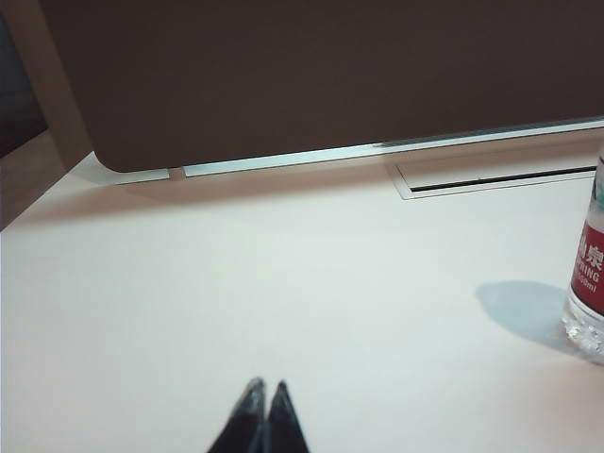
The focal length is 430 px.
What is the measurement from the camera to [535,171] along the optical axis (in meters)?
0.532

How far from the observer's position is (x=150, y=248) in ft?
1.559

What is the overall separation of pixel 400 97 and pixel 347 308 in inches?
14.16

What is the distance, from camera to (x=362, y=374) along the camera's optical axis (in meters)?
0.290

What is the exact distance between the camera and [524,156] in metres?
0.576

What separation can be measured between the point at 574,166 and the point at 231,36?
0.456 m

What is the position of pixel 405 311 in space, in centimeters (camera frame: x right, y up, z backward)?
(7.5, -6.7, -33.9)

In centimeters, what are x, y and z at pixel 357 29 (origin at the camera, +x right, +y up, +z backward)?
(6.0, 25.0, -54.3)

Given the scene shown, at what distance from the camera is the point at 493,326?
1.035 feet

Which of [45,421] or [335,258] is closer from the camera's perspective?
[45,421]

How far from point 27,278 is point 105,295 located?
0.110 meters

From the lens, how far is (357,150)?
642mm

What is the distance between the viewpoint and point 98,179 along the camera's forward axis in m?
0.685

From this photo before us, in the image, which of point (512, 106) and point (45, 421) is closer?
point (45, 421)

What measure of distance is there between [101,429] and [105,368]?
0.056m

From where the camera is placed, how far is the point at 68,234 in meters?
0.527

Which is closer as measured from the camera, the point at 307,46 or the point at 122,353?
the point at 122,353

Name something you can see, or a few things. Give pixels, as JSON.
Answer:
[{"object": "bottle", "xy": [591, 283]}]
